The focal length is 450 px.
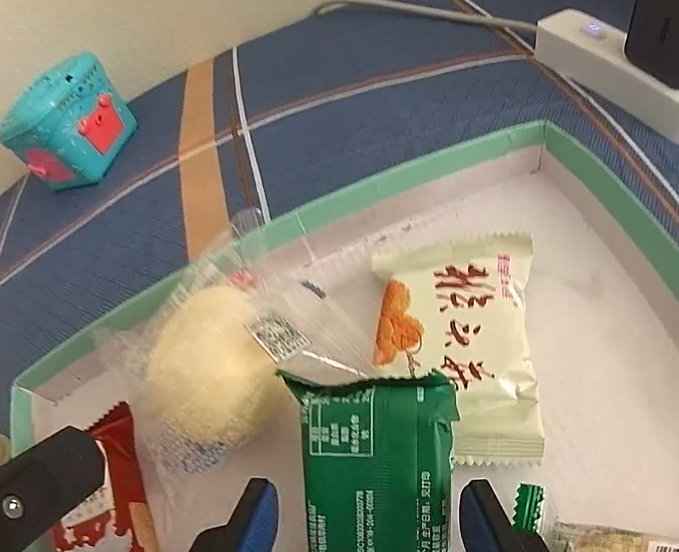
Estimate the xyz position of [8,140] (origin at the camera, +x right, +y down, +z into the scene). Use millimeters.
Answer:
(-245, -117, 263)

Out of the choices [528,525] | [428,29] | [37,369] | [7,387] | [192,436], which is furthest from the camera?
[428,29]

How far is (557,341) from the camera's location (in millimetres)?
158

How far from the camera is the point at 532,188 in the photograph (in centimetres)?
20.1

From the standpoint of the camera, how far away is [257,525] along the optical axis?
9.0cm

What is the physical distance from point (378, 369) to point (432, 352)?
1.9 cm

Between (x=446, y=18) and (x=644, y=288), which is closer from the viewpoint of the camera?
(x=644, y=288)

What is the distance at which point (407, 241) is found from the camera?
20.1cm

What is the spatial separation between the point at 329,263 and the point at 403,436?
0.336 ft

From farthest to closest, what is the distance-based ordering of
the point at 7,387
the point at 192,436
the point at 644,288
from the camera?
the point at 7,387, the point at 644,288, the point at 192,436

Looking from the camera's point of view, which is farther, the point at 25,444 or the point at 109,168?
the point at 109,168

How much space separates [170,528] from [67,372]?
0.321 ft

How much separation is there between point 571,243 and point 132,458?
0.212 metres

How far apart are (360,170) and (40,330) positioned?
21.3cm

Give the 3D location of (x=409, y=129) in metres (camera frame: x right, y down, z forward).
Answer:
(0.037, -0.082, 0.241)

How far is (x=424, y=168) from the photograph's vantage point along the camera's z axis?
190 mm

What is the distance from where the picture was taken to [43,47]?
0.306m

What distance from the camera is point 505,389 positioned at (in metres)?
0.138

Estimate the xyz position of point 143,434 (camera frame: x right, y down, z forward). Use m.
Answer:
(-0.084, 0.063, 0.170)

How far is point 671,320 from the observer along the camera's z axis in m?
0.145

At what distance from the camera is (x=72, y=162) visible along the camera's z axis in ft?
0.950

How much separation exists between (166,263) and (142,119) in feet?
0.609
